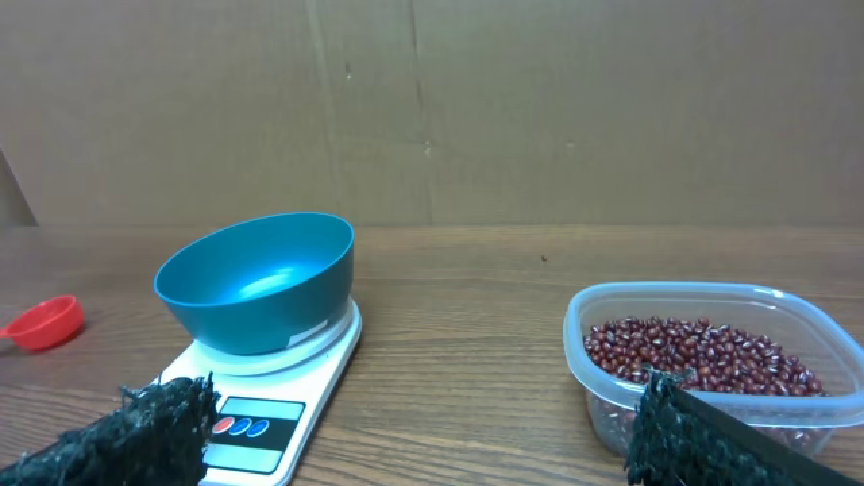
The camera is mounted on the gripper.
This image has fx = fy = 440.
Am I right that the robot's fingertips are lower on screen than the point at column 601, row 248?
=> Yes.
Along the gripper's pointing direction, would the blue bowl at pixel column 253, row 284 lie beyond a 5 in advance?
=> yes
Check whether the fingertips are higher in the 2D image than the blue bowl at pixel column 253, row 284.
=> No.
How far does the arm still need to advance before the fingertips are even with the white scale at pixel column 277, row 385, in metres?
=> That'd be 0.191 m.
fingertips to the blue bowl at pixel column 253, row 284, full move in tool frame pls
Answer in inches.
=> Measured from the fingertips in the end effector's frame, the blue bowl at pixel column 253, row 284 lies 7.0 in to the left, 6.0 in down and 12.2 in forward.
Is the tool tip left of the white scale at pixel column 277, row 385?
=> no
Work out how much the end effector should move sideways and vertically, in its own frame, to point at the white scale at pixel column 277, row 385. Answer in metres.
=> In the tool frame, pointing the fingers straight at the white scale at pixel column 277, row 385 calls for a shift of 0.119 m to the left and 0.173 m down.
